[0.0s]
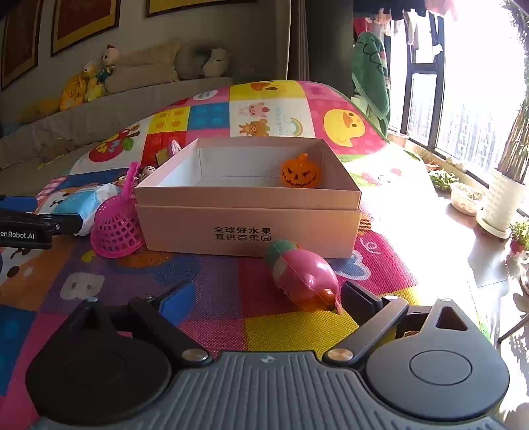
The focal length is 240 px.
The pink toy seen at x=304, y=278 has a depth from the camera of 5.8 inches.
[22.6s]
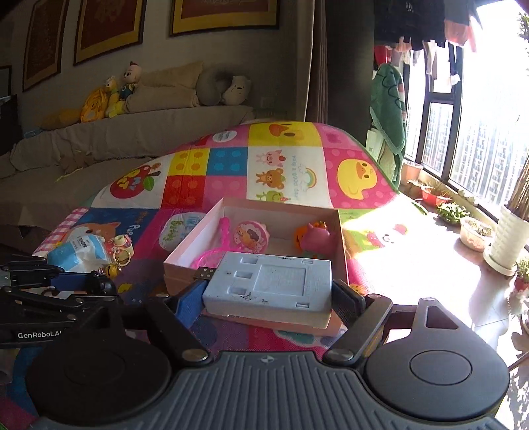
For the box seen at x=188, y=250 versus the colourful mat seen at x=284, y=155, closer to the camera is the box.
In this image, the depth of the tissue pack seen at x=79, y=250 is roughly 11.4 inches.
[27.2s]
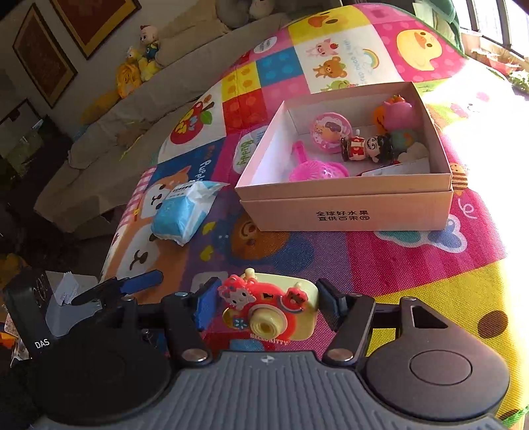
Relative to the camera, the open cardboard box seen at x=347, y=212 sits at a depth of 8.3 inches.
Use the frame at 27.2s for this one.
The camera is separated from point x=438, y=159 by 7.0 inches.
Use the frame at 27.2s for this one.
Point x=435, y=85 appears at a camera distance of 13.6 inches.
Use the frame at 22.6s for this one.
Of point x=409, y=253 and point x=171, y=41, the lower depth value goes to point x=409, y=253.
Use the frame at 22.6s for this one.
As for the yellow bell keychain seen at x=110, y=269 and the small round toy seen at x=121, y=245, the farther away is the small round toy.
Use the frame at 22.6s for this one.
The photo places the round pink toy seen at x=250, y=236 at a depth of 14.5 inches.
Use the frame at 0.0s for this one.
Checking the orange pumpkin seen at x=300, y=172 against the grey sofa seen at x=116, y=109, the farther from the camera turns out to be the grey sofa.
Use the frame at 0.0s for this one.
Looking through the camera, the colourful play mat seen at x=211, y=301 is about 7.1 inches away.
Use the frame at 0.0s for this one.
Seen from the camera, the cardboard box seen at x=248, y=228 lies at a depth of 8.3 inches.
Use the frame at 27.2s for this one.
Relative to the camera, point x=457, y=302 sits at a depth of 5.8 inches.
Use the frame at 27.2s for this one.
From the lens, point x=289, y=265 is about 9.5 inches away.
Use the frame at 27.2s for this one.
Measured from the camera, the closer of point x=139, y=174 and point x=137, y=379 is point x=137, y=379.
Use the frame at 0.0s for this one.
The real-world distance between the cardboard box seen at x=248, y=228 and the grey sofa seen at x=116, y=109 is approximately 55.1 inches.
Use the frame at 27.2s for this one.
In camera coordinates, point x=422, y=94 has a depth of 13.5 inches.
